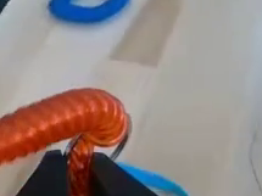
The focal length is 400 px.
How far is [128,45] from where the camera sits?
10.34 inches

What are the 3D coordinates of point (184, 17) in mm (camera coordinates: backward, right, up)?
(-271, 33, 52)

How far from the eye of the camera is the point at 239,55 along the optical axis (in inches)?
9.75

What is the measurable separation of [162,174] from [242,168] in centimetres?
3.8

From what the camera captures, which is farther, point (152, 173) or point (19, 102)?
point (19, 102)

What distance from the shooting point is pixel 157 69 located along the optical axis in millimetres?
248

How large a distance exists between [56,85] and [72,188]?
0.544 ft

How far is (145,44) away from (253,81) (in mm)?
67

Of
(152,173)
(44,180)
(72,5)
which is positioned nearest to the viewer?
(44,180)

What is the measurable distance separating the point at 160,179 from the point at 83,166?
0.375 ft

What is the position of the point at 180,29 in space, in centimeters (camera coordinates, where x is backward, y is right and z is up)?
(-26.5, 3.0, 4.4)

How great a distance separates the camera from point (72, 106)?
99 mm

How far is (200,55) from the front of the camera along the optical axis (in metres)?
0.251

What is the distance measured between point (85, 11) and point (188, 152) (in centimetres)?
12.3

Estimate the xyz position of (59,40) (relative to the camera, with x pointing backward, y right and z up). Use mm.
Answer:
(-273, -50, 40)

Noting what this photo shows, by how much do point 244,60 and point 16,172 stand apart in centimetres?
14.5

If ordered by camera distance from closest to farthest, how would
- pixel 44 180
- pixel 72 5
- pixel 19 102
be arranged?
pixel 44 180
pixel 19 102
pixel 72 5

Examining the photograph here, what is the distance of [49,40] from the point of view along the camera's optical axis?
0.900ft

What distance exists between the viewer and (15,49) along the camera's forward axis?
0.274m

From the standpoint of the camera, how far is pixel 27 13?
294mm

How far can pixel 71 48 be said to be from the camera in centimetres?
26.8
